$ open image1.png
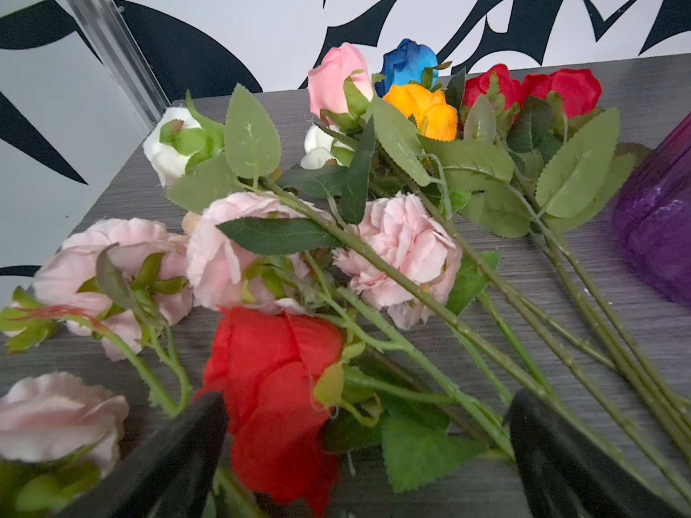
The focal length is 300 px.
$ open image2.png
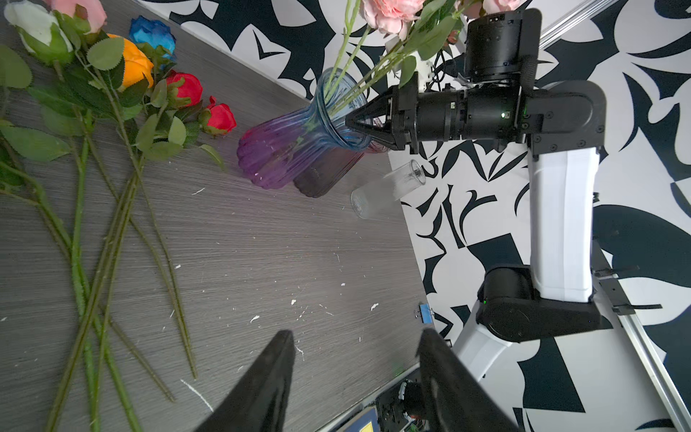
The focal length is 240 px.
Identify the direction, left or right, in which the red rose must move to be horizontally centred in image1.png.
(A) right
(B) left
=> B
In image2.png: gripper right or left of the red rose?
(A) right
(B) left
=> A
